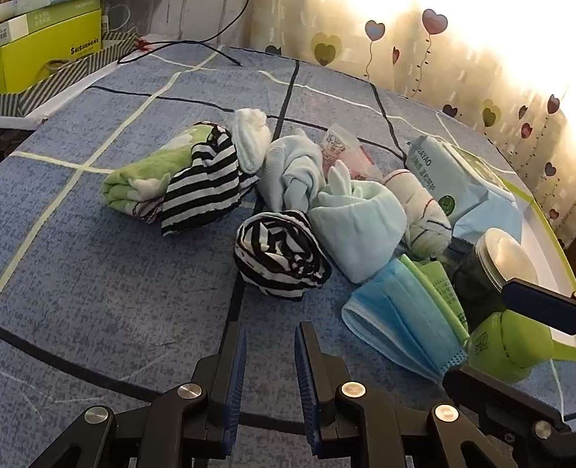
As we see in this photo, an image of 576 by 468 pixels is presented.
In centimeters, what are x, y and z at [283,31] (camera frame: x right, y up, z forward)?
(-0.2, 43.0, 55.0)

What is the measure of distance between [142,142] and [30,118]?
0.200 meters

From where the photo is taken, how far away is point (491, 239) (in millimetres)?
208

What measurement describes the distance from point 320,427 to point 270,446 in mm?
86

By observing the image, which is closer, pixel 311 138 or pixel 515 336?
pixel 515 336

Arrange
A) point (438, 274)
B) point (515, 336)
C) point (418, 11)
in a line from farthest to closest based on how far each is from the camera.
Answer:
point (418, 11)
point (438, 274)
point (515, 336)

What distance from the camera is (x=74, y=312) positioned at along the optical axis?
14.6 centimetres

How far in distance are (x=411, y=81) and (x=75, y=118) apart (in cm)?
71.5

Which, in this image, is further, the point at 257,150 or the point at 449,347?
the point at 257,150

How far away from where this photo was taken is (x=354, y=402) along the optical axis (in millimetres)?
71

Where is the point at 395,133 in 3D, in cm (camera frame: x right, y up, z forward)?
(16.4, 15.2, 43.0)

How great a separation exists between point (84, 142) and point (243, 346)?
0.892 feet

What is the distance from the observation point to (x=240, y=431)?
131 mm

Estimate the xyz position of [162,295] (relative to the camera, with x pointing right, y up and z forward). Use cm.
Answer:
(-7.5, -3.7, 17.2)

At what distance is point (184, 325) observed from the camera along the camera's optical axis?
16.3 cm

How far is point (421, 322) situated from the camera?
17.2 centimetres

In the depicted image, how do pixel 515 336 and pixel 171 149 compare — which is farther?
pixel 171 149

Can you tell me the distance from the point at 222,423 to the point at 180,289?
0.402 ft

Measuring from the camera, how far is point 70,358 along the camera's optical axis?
12.9 cm

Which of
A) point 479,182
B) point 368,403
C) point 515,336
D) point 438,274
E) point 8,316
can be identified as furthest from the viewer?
point 479,182

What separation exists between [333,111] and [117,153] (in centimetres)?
30.2

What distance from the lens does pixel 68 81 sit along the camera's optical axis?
0.330 meters

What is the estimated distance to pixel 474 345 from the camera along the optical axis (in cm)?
19.3
